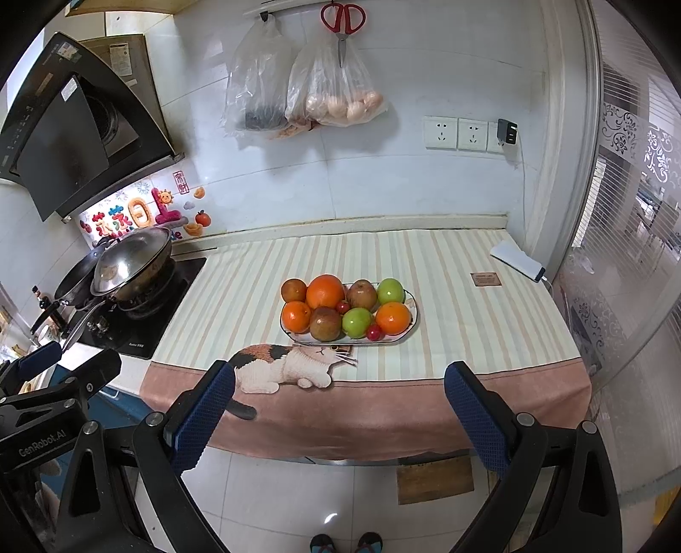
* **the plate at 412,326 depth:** 47.4 cm
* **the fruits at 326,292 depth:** 50.3 cm
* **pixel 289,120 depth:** 46.3 cm
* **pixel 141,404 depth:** 51.0 cm
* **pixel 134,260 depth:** 54.3 cm
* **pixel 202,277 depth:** 72.1 cm
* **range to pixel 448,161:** 60.5 cm
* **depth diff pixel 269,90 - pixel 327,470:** -51.0 cm
